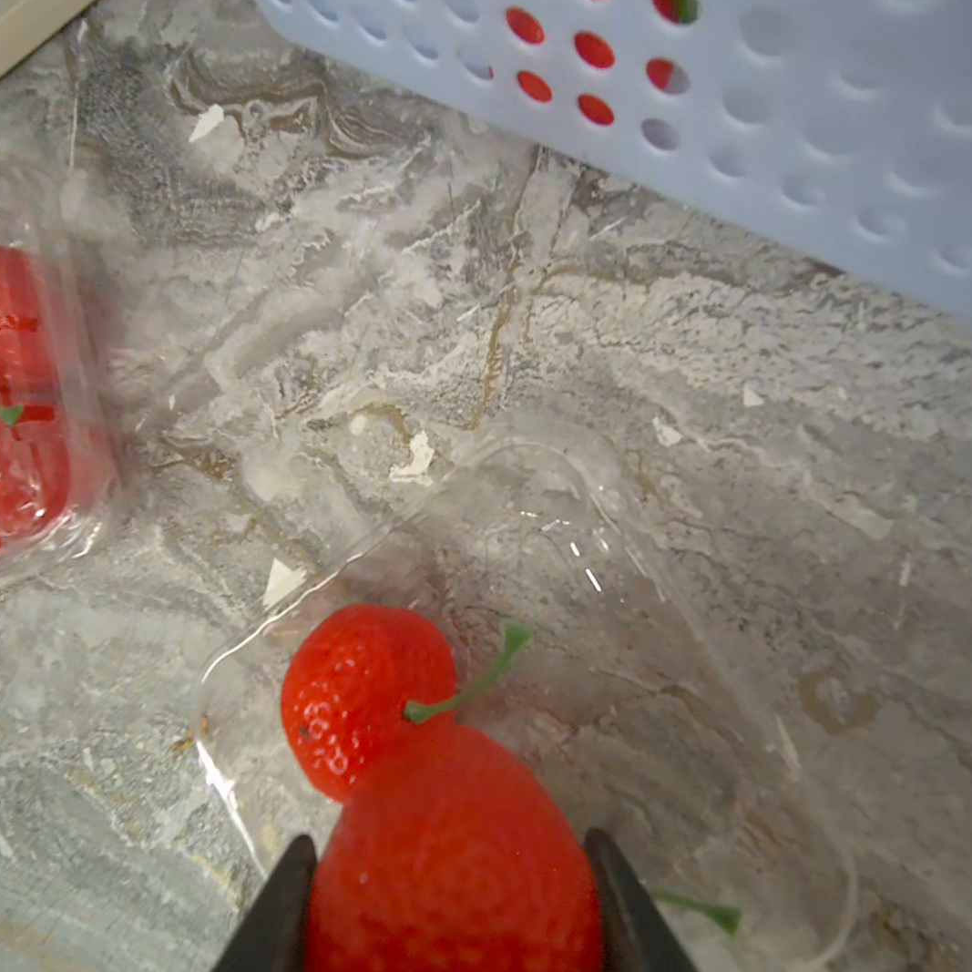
lateral delta fingertips to the container located at (x=656, y=750)
(in cm) Use a full sentence. Answer: Taken left-right from the claw, the container located at (x=656, y=750) is located 4.5 cm to the right.
How far does the TCP still need to travel forward to reach the level of the container located at (x=656, y=750), in cm? Use a full sentence. Answer: Measured along the approach axis, the fingertips are short of the container located at (x=656, y=750) by 4.0 cm.
Camera distance of the strawberry located at (x=455, y=944), in cm? Use a full sentence. Answer: From the look of it, the strawberry located at (x=455, y=944) is 6.7 cm from the camera.
